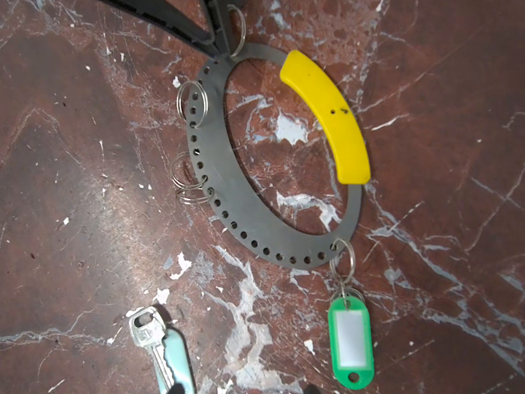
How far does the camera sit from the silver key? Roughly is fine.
Looks like 8 in.
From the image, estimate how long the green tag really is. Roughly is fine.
It comes to about 2 in.
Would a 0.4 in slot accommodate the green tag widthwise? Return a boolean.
False
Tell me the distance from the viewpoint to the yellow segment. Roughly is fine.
7 in, roughly.
